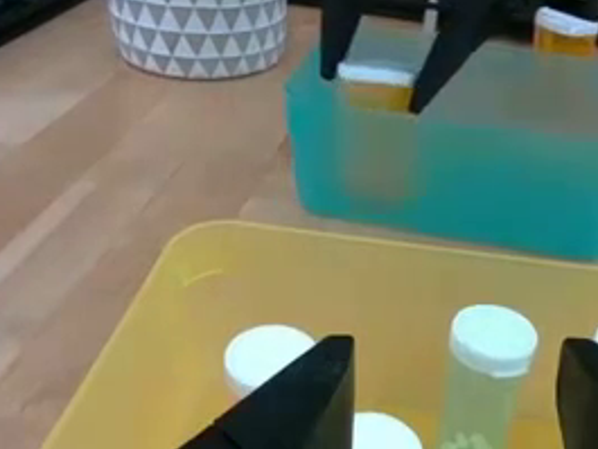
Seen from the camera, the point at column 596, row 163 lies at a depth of 33.5cm.
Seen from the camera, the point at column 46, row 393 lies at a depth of 28.6cm.
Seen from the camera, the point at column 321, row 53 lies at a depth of 38.4cm.
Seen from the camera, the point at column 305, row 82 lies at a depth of 38.3cm.
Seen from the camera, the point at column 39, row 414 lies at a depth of 27.7cm.
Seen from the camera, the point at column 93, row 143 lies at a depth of 46.0cm.
